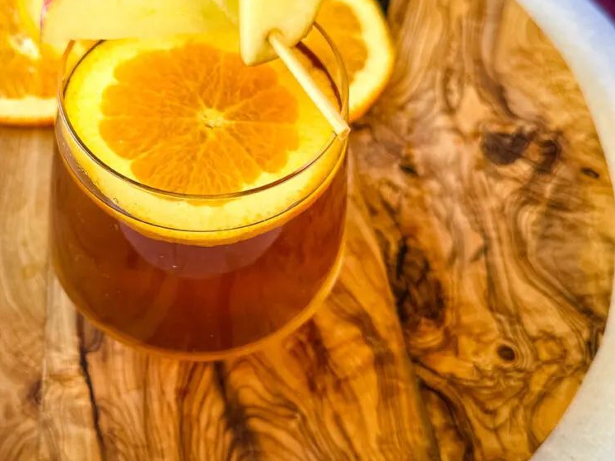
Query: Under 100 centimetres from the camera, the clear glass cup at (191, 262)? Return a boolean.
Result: True
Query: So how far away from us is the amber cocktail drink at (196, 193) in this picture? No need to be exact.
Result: 38 centimetres.
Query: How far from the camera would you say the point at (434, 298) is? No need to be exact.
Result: 45 centimetres.
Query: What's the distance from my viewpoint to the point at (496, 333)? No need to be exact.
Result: 44 centimetres.
